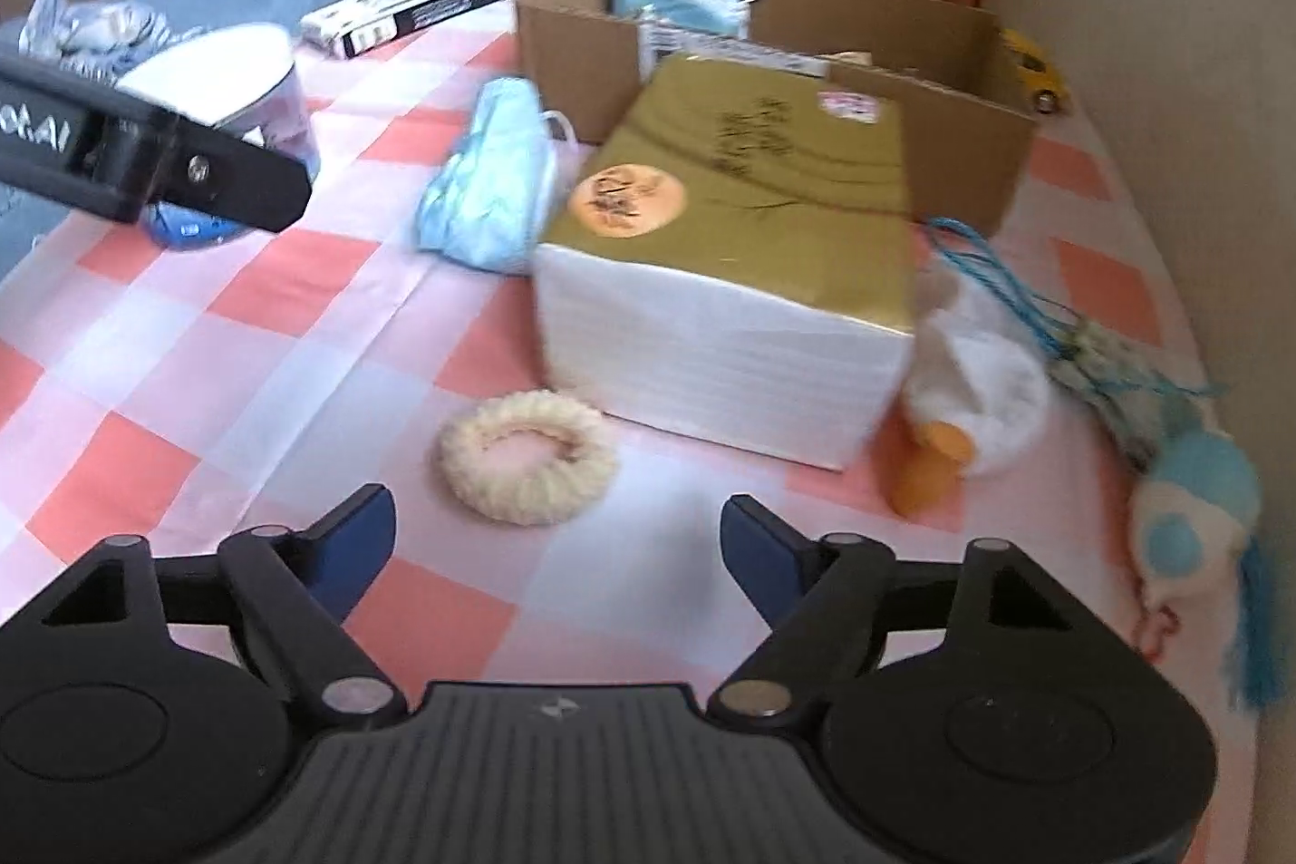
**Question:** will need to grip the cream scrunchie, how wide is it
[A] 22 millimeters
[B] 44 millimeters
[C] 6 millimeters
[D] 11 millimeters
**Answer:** B

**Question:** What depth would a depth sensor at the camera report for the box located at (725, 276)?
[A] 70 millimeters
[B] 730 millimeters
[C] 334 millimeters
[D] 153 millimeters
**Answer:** D

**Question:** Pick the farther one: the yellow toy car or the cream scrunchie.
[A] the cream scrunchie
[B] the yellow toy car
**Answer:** B

